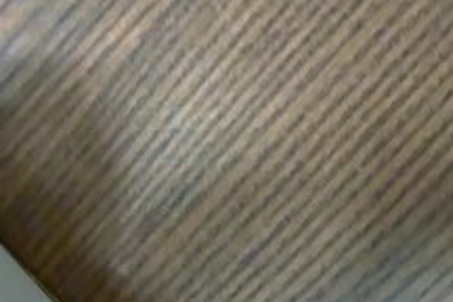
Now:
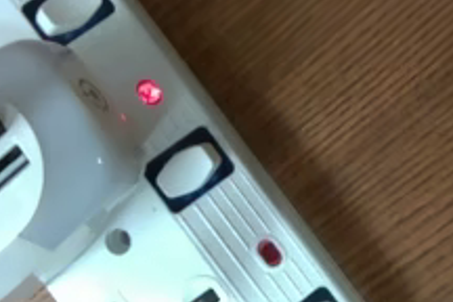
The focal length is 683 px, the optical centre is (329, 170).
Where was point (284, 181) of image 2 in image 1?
out of view
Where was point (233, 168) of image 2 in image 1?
out of view
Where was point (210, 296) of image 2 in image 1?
out of view
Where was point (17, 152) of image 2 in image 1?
out of view
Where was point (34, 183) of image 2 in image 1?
out of view
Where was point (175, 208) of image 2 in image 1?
out of view
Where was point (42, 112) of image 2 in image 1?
out of view
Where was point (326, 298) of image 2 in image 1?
out of view
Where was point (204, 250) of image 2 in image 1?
out of view
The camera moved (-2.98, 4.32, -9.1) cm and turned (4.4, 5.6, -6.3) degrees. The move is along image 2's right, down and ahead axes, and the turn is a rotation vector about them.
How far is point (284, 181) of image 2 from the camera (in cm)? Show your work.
Match in image 1: out of view, so can't triangulate
Depth by eye ≈ 20.3 cm
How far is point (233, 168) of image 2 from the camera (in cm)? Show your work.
Match in image 1: out of view, so can't triangulate
Depth by eye ≈ 18.5 cm
